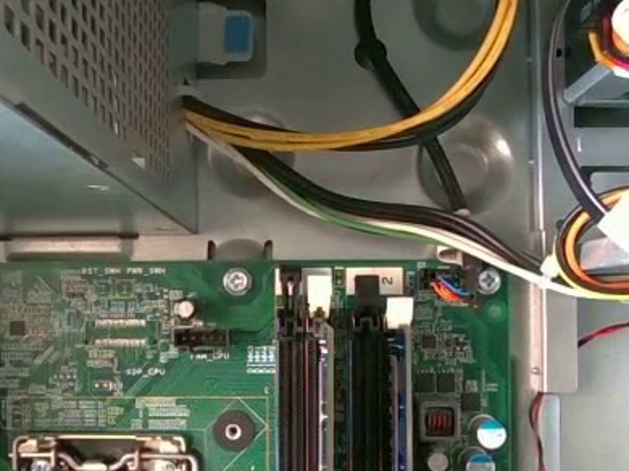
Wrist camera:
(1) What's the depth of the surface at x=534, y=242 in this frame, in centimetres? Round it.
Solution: approximately 20 cm
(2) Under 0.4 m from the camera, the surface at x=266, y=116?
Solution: yep
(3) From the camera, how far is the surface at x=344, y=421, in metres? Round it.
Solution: approximately 0.16 m
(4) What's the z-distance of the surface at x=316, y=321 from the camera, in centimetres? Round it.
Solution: approximately 17 cm
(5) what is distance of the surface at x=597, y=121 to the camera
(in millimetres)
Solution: approximately 199 mm
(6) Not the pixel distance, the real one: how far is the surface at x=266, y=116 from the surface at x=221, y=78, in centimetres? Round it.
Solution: approximately 2 cm
